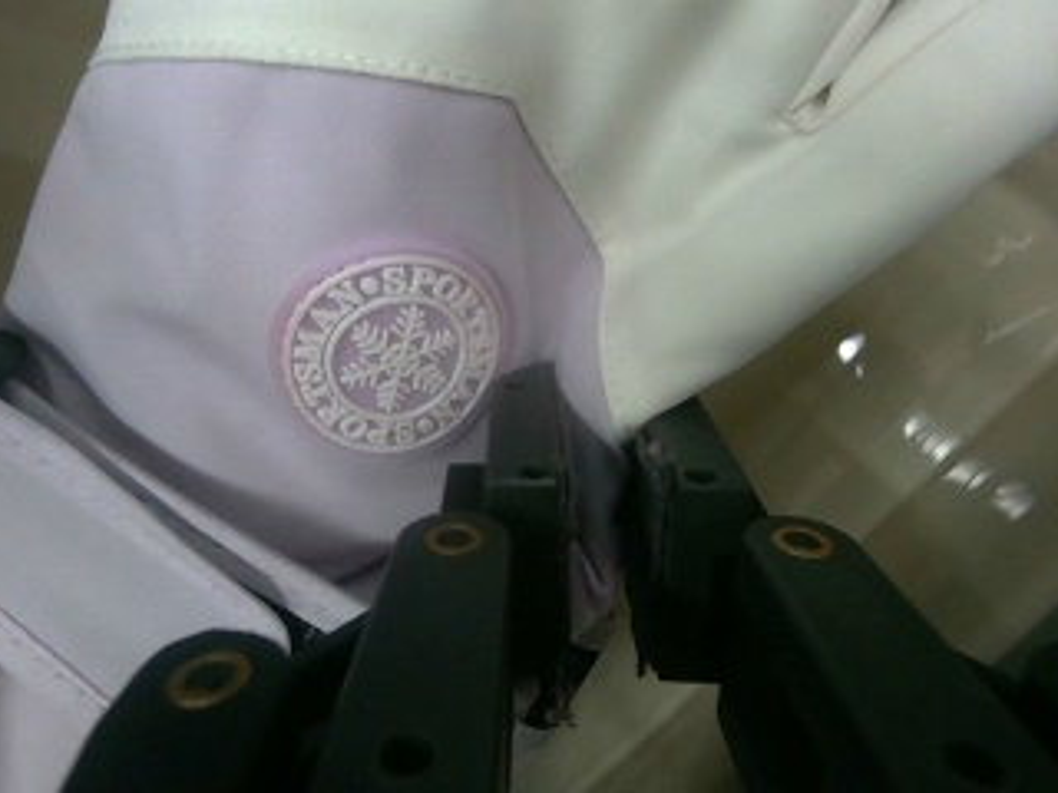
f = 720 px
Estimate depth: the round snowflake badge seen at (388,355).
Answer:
85 millimeters
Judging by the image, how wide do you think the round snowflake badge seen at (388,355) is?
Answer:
26 millimeters
